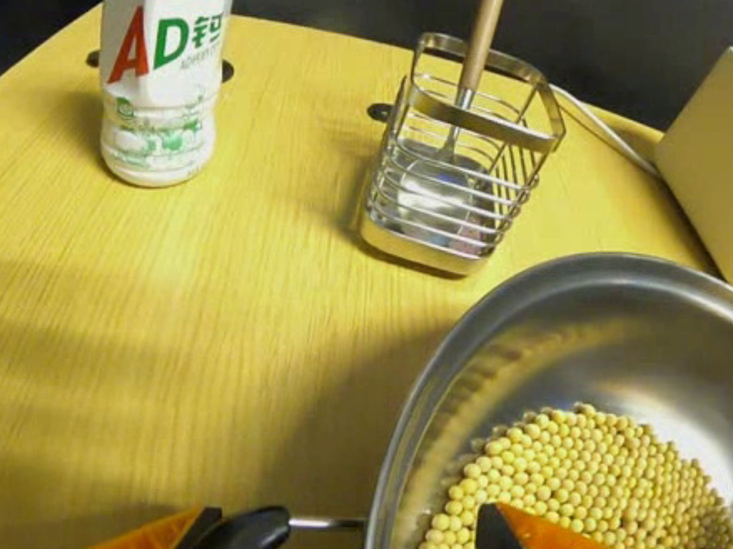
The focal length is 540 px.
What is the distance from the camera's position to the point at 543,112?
261 millimetres

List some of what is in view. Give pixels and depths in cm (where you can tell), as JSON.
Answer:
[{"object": "white bottle", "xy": [167, 24], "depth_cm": 19.7}, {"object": "steel pot", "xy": [623, 332], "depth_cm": 23.4}, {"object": "wire basket", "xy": [451, 174]}, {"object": "wooden table", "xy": [22, 332], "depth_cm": 19.0}]

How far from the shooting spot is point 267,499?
0.582 feet

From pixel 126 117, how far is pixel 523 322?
0.210 metres

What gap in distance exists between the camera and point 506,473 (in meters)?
0.208

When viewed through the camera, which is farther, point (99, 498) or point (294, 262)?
point (294, 262)

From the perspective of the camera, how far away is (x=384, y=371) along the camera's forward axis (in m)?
0.233

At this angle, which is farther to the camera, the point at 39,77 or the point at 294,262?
the point at 39,77

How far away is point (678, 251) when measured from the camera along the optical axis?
0.387 m

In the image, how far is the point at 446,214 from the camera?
0.865 ft

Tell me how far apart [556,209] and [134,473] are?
32.6 cm

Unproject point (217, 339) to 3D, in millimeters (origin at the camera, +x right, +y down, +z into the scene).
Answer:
(-62, 31, 219)

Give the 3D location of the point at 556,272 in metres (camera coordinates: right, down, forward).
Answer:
(0.075, -0.001, 0.204)

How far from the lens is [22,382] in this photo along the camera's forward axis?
0.577 ft

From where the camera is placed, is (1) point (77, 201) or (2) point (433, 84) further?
(2) point (433, 84)

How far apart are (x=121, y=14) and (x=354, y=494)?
0.800 feet

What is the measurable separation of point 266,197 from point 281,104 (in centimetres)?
11.8

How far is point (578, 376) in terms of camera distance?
238 mm
